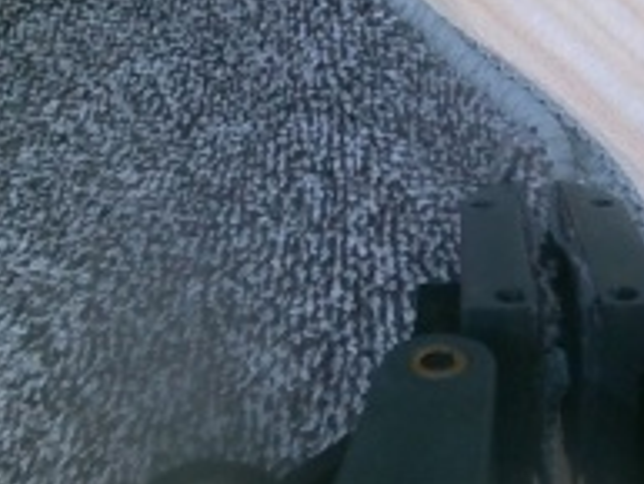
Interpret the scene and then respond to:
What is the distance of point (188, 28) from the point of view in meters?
0.13

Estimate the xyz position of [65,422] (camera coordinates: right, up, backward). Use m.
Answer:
(-0.031, -0.022, -0.101)

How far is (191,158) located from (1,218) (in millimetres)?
30

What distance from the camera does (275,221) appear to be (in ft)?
0.33

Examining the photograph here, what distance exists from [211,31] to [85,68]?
0.02 m

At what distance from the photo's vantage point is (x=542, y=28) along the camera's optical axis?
0.13m

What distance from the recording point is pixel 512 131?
96 mm

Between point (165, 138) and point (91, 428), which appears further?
point (165, 138)

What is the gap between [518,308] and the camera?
7.1cm

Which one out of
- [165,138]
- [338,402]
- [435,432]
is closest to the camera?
[435,432]

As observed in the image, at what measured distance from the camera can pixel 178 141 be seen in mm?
118

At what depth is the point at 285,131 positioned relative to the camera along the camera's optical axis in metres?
0.11

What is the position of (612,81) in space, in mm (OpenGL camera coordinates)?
(52, 29, -121)

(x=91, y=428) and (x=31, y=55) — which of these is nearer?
(x=91, y=428)

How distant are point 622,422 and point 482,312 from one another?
0.062ft

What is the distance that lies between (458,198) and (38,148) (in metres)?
0.07

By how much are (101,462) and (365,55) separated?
0.222 ft

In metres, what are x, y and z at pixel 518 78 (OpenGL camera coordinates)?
(0.030, 0.025, -0.106)

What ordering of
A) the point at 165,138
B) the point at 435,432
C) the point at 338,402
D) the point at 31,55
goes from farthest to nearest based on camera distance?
the point at 31,55, the point at 165,138, the point at 338,402, the point at 435,432

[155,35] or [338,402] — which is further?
[155,35]

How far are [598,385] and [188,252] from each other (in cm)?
5.8

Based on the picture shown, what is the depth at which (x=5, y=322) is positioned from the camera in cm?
11.0

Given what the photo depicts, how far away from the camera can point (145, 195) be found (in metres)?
0.11
